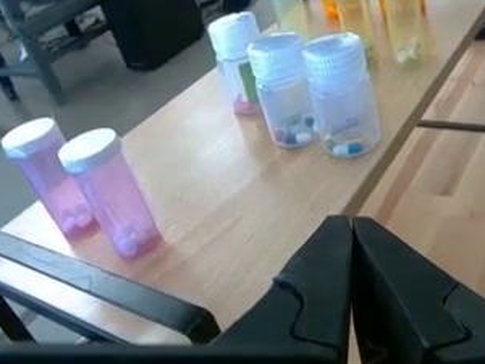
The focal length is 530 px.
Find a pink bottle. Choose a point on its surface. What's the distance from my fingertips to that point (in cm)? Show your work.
Where the fingertips would meet: pixel (359, 243), depth: about 11.0 cm
Pink bottle: pixel (92, 160), depth: about 22.9 cm
Forward = object depth - fingertip depth = 22.9 - 11.0 = 11.9 cm
Right of the fingertips: about -10.6 cm
Down from the fingertips: about -1.5 cm
Distance = sqrt(forward^2 + right^2 + down^2) = sqrt(11.9^2 + (-10.6)^2 + (-1.5)^2) = 16.0 cm
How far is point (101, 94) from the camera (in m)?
3.060
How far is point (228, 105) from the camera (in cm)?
37.5
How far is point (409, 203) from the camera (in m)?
0.468
